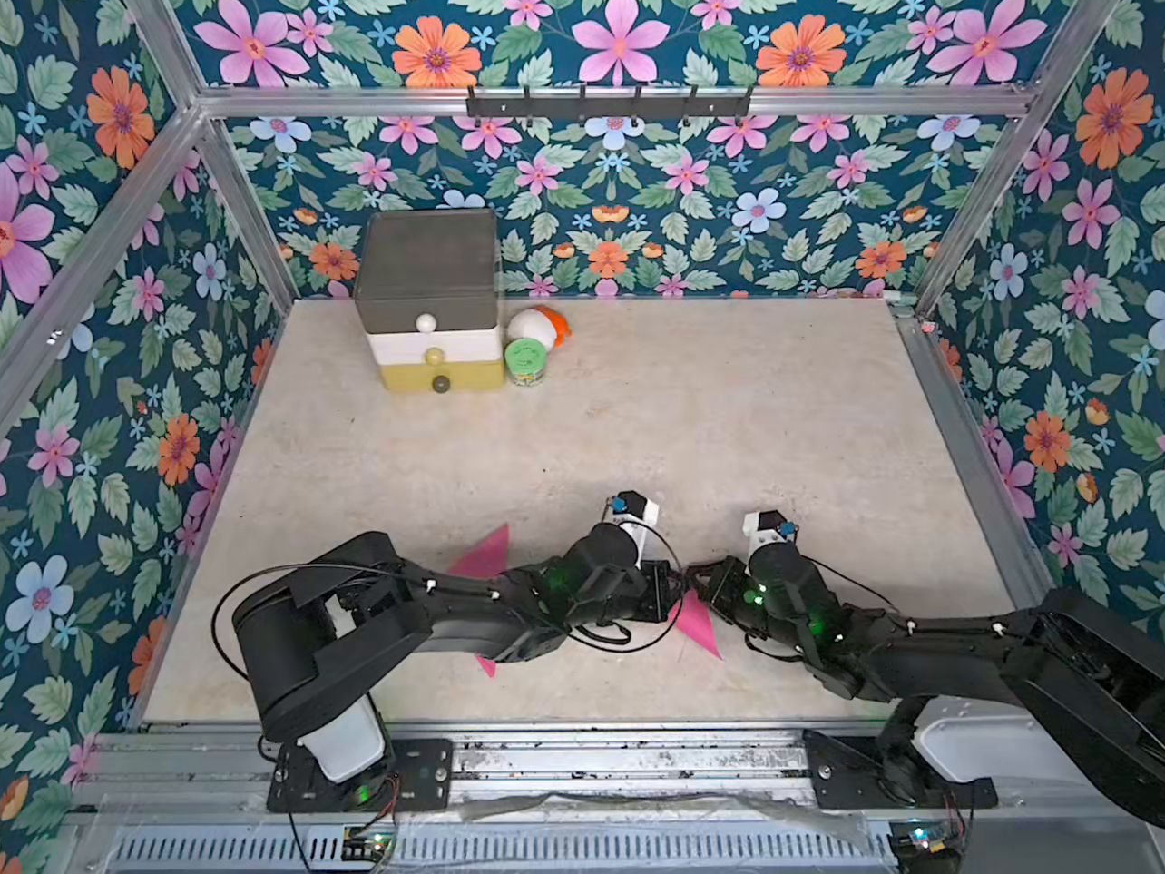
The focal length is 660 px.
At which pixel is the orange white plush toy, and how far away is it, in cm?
(534, 321), 111.9 cm
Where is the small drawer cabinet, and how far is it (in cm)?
(428, 308), 95.6 cm
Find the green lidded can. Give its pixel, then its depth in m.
(526, 360), 1.070 m
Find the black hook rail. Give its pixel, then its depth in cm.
(528, 108), 93.1 cm
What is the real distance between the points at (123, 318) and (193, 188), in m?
0.248
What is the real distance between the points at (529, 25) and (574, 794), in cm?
93.8
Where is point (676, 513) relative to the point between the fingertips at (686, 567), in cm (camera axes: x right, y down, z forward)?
-0.2, -5.6, 7.2
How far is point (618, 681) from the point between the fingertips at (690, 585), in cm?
14.6
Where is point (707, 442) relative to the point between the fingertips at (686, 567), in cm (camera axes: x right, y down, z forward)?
5.9, -14.9, 15.2
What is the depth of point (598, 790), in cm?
74.2
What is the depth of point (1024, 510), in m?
1.007
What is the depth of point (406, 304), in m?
0.953
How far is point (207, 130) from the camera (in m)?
0.958
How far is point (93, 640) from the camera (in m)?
0.785
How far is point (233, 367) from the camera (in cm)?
109.5
